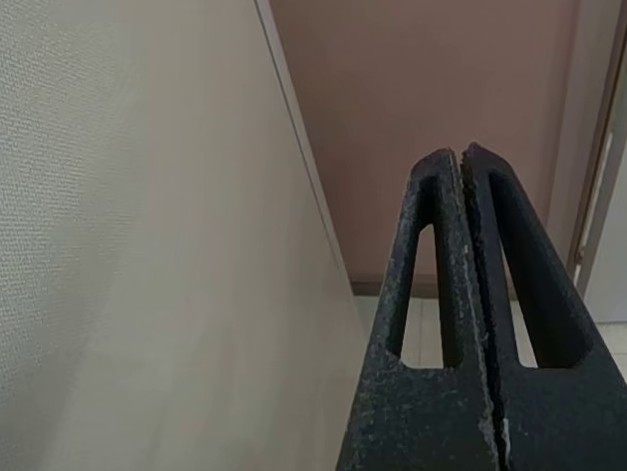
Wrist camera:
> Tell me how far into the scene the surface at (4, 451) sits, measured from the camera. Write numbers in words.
Two hundred twenty-three millimetres.
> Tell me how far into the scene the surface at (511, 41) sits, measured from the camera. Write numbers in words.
Five hundred forty-nine millimetres.
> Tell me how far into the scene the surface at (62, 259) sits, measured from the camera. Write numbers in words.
Two hundred forty millimetres.
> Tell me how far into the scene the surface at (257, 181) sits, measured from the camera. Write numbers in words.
Four hundred thirty-eight millimetres.
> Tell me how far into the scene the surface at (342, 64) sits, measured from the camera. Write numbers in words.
Six hundred seven millimetres.
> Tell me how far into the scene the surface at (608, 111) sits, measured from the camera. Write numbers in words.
Five hundred forty-three millimetres.
